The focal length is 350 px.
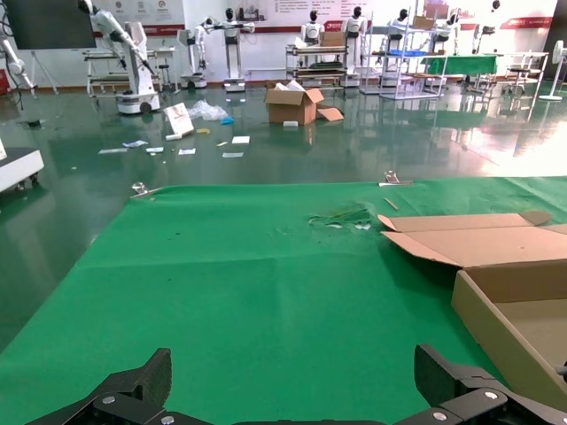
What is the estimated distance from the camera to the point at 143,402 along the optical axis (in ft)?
0.367

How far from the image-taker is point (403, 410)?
29.7 centimetres

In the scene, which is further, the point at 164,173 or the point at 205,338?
the point at 164,173

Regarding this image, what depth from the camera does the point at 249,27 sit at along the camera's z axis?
17.237ft

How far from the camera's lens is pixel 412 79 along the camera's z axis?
512.3 centimetres

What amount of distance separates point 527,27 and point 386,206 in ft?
21.017

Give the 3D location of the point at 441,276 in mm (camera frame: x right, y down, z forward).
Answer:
(214, 88, 462)

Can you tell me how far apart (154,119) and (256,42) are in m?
2.133

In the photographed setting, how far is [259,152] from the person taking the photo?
3.365 metres

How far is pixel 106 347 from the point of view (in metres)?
0.370

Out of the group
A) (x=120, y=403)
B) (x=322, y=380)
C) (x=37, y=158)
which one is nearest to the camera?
(x=120, y=403)

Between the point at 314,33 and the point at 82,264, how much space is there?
5151 millimetres

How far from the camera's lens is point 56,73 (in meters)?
5.599

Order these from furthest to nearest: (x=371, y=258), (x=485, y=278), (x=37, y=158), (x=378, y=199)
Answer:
(x=37, y=158)
(x=378, y=199)
(x=371, y=258)
(x=485, y=278)

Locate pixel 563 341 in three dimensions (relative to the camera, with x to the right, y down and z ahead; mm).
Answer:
(296, 137, 360)

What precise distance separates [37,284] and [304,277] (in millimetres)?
1688

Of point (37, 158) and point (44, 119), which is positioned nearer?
point (37, 158)

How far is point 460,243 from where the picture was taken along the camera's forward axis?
1.677 ft

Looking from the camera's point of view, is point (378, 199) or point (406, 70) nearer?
point (378, 199)

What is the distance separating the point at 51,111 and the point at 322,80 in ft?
12.879

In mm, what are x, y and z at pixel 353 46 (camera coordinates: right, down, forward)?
(1076, -2458, 5168)

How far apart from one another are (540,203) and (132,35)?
4787 millimetres

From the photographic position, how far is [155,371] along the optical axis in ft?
0.445
